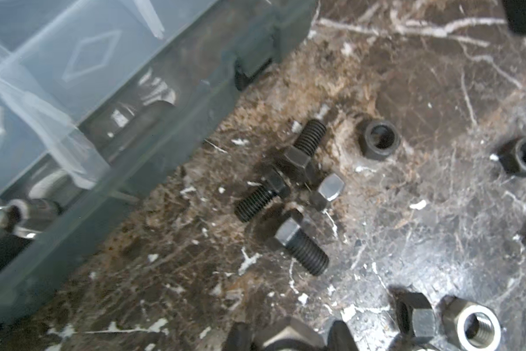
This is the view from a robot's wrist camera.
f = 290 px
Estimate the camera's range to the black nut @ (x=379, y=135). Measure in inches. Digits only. 7.2
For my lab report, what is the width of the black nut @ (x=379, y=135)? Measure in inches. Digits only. 0.9
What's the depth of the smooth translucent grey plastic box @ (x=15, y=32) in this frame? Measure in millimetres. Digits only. 178
